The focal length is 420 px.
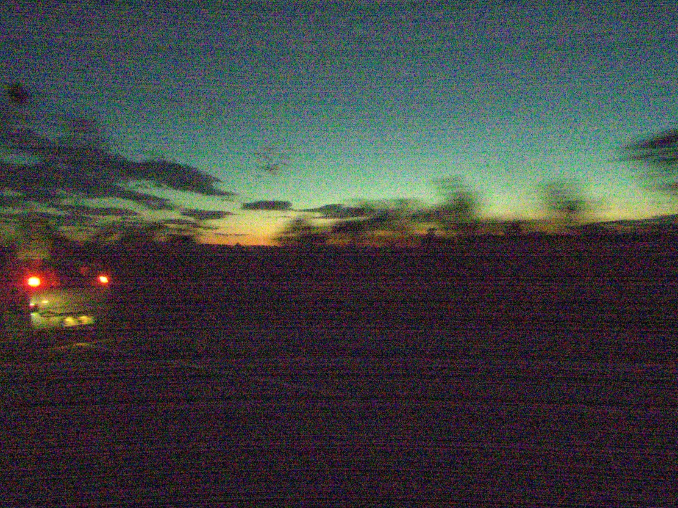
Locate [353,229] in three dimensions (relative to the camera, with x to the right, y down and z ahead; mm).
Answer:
(678, -1122, 19782)

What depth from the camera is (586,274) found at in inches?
575

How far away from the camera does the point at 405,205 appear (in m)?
18.6

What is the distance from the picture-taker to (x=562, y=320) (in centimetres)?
1049

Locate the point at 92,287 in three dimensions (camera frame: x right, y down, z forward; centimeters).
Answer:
(-441, 57, 736)

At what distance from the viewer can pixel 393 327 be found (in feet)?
33.3

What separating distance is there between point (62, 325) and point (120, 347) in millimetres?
1019

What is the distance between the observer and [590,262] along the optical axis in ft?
47.2

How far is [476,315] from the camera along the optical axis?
11.5 m

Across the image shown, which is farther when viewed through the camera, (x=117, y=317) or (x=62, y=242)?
(x=62, y=242)

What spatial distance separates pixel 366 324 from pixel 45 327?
22.1 feet

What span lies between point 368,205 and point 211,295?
8189 millimetres

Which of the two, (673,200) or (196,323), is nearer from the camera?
(196,323)

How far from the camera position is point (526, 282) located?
1398 cm

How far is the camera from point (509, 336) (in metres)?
8.87

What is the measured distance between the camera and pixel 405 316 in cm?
1226

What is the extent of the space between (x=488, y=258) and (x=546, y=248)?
6.67ft

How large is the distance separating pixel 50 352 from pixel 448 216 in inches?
569

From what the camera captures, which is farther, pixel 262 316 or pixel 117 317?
pixel 262 316

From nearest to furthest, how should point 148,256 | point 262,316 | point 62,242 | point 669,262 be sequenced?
1. point 262,316
2. point 669,262
3. point 148,256
4. point 62,242

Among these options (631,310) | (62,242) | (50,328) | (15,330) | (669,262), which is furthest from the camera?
(62,242)

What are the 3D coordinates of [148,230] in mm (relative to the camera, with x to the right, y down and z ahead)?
(-13118, -1593, 28484)

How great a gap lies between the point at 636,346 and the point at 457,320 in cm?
427
